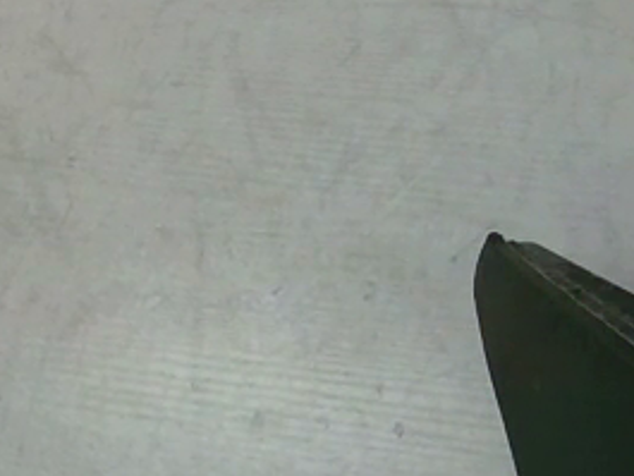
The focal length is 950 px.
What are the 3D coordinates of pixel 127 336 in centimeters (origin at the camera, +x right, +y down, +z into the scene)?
(-7.8, 4.0, 38.8)

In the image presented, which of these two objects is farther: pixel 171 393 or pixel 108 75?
pixel 108 75

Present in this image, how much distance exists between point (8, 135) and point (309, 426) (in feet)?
0.64

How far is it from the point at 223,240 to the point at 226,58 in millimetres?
86

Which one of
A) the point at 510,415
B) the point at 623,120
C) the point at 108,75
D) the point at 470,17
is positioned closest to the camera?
the point at 510,415

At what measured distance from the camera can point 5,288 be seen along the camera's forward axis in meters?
0.41

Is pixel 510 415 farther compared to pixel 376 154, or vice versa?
pixel 376 154

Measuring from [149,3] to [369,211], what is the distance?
0.15 m

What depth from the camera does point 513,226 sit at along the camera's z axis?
1.223 feet

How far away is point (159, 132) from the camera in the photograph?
41.5 cm

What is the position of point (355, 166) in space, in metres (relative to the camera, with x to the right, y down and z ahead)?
(0.015, -0.030, 0.392)

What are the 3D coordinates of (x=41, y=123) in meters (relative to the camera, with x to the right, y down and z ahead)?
(-0.129, -0.053, 0.428)

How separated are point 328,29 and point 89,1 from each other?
0.12m

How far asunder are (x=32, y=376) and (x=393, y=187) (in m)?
0.17

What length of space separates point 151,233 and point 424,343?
0.401ft

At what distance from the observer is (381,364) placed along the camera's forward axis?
0.37 m

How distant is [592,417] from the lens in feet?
0.37

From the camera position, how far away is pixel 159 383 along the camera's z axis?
1.247 ft

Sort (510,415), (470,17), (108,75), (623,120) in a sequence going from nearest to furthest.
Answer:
(510,415), (623,120), (470,17), (108,75)

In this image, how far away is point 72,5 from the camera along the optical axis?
1.461 ft

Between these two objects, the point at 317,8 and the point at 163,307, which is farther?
the point at 317,8

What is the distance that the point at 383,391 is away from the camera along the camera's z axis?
0.36 metres

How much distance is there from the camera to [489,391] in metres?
0.36
